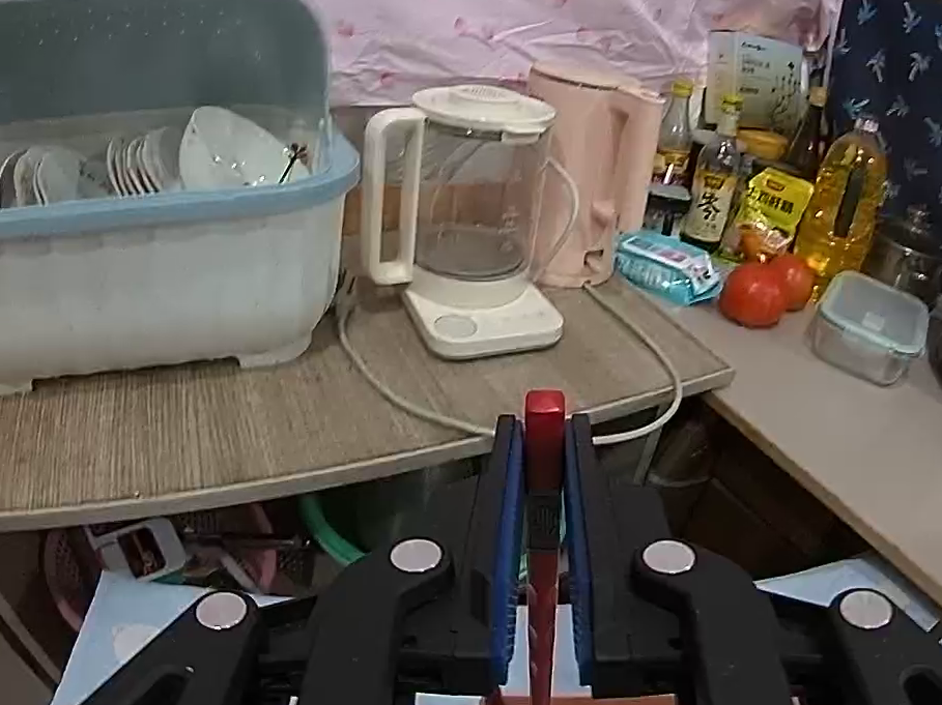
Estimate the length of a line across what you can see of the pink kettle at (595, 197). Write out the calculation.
Real size ≈ 25.1 cm
Edges: (595, 68), (595, 284)
Size in pixels = 284 − 68 = 216 px
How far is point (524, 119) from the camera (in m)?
0.555
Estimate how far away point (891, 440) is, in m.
0.604
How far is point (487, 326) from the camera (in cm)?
59.7
